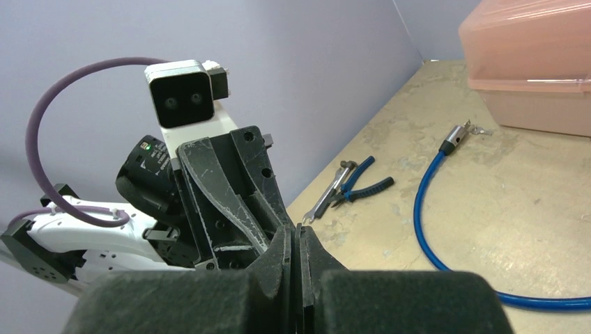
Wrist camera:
The picture puts the spot at (143, 195) at a depth of 0.279 m.
The vector from the spot at (451, 79) to the spot at (474, 315) has a length of 0.827 m.
Comparing how far the spot at (349, 101) and the spot at (79, 175) are from the camera, the farther is the spot at (349, 101).
The scene depth at the spot at (440, 60) is 0.832 m.
In this photo, of the spot at (451, 79) and the spot at (227, 171), the one closer to the camera is the spot at (227, 171).
Relative to the camera, the spot at (474, 315) sits at a depth of 0.031 m.
The straight-line distance between the spot at (227, 171) and the spot at (349, 101) is 0.679 m.
